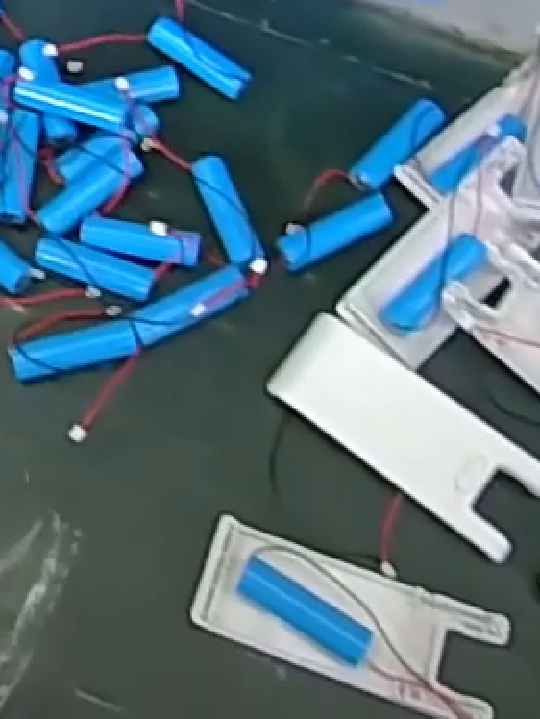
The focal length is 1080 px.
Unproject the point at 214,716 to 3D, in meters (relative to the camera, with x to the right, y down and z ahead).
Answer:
(-0.021, 0.123, 0.400)

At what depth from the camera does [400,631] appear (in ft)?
1.355

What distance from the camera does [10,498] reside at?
1.364 feet

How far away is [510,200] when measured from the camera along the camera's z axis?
1.471 feet

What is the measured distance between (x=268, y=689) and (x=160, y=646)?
0.133 ft

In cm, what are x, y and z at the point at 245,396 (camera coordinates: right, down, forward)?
(-1.1, 1.4, 43.4)

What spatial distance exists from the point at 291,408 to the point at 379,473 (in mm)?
41

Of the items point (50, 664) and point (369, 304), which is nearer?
point (50, 664)

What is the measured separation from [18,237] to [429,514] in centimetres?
19.5

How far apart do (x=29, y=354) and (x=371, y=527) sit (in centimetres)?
14.6

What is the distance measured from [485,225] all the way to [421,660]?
6.58 inches

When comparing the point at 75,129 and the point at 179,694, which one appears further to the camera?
the point at 75,129

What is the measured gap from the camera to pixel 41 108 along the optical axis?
0.451 m

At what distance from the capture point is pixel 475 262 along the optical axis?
1.452 ft

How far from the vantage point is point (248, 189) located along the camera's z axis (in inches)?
18.21

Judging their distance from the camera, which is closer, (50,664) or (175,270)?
(50,664)

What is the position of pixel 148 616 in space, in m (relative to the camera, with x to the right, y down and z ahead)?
(-0.045, 0.092, 0.407)

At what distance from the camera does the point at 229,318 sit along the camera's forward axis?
1.473ft

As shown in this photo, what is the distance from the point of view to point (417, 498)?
425 millimetres

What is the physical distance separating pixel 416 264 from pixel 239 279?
0.237ft

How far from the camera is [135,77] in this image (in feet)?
1.516
